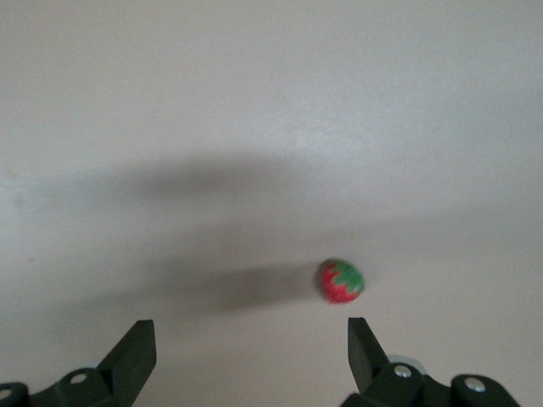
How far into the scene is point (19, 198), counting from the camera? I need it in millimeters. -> 249 millimeters, roughly.
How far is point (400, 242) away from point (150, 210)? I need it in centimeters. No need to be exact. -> I'd say 20 centimeters.
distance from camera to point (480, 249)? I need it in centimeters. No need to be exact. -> Somewhere near 26 centimeters.
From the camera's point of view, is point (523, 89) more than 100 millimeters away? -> yes
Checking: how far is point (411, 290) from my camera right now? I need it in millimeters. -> I'd estimate 268 millimeters.
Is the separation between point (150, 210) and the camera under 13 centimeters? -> no
